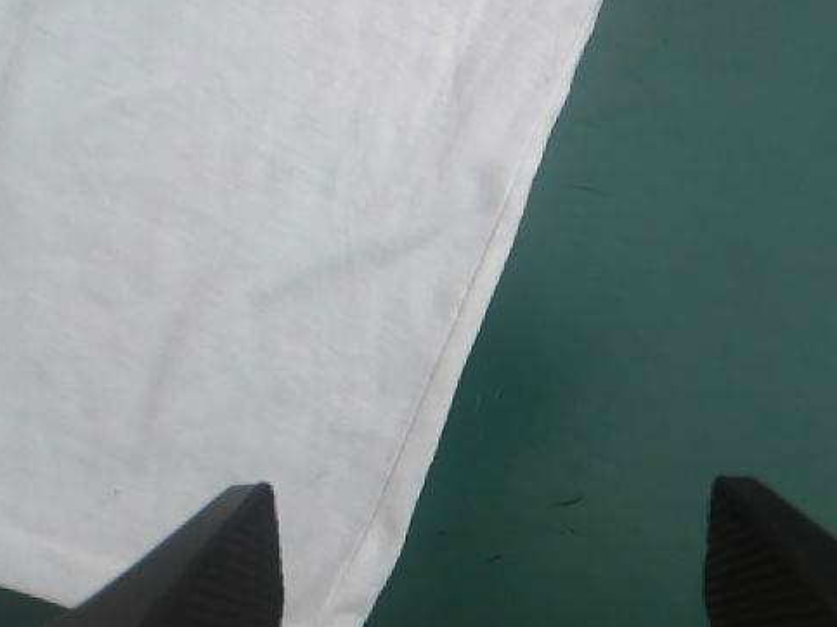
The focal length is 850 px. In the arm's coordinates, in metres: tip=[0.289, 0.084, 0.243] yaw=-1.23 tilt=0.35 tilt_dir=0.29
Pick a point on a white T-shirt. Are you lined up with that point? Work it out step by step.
White T-shirt: at (227, 170)
Spot straight below the gripper: (467, 405)
Error right in the image ≈ -0.079 m
Error up in the image ≈ 0.075 m
Image right, in the arm's axes = (cos(yaw), sin(yaw)) = (cos(-1.23), sin(-1.23)) = (0.334, -0.942)
Image up, in the arm's axes = (-sin(yaw), cos(yaw)) = (0.942, 0.334)
Move = error right × image right + error up × image up = -0.079 × (0.334, -0.942) + 0.075 × (0.942, 0.334) = (0.044, 0.099) m
New position = tip + move = (0.289, 0.084) + (0.044, 0.099) = (0.333, 0.183) m
Length of the move = √(0.044² + 0.099²) = 0.108 m
Lined up (within 0.02 m)? 0.108 ≥ 0.02, so no
